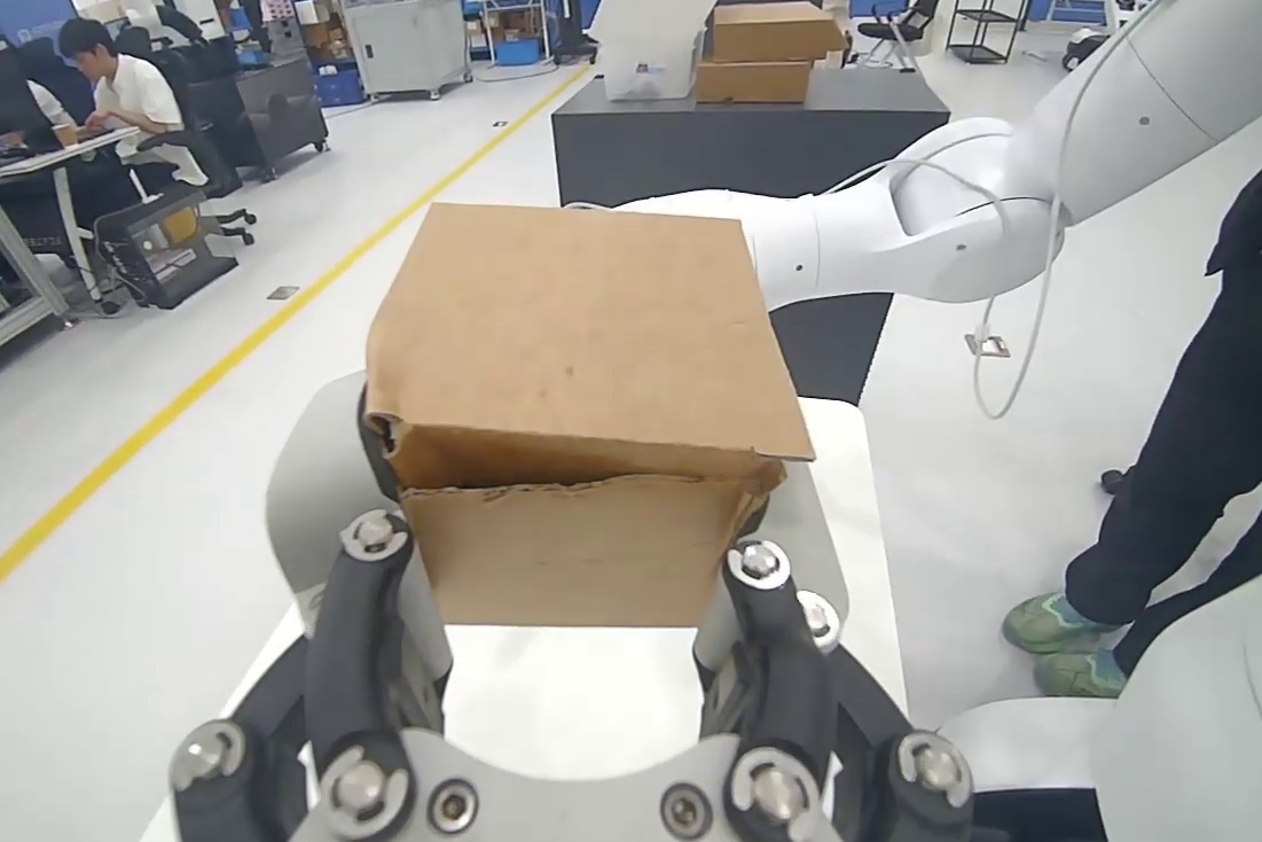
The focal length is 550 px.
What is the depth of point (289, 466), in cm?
9.3
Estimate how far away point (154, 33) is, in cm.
325.1
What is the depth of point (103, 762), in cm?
108.6
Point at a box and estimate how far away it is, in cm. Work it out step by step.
Position in the image: (584, 404)
Edges: (366, 411), (803, 422)
Apparent size = √((803 − 366)² + (422 − 411)²) = 437 px
True size ≈ 7.6 cm
Distance = focal length × true size / apparent size = 550 × 7.6 / 437 = 9.6 cm
